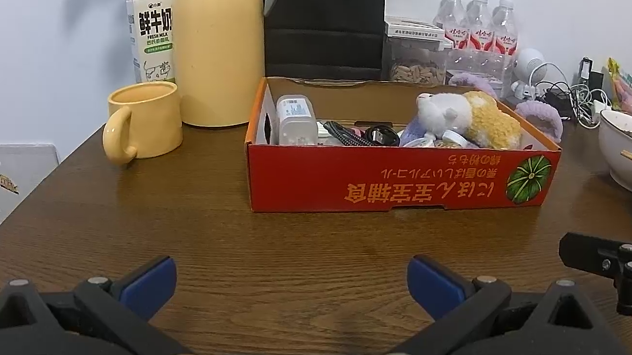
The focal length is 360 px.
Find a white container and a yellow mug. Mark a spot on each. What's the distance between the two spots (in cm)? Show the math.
White container: at (295, 123), depth ≈ 38.1 cm
Yellow mug: at (144, 121), depth ≈ 41.8 cm
Gap across the image ≈ 18.5 cm
Depth gap = 41.8 - 38.1 = 3.7 cm
Straight-line distance = √(gap across the image² + depth gap²) = √(18.5² + 3.7²) = 18.9 cm
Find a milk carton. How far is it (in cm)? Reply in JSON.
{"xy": [151, 28], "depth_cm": 54.4}
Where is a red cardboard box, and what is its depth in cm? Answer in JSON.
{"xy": [397, 184], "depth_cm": 32.5}
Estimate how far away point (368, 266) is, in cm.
27.9
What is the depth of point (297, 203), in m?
0.336
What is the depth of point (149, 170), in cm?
41.5
